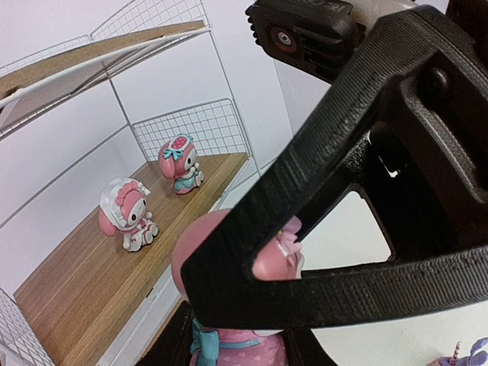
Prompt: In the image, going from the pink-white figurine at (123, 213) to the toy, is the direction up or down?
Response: Up

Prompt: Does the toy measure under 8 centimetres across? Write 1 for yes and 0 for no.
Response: 1

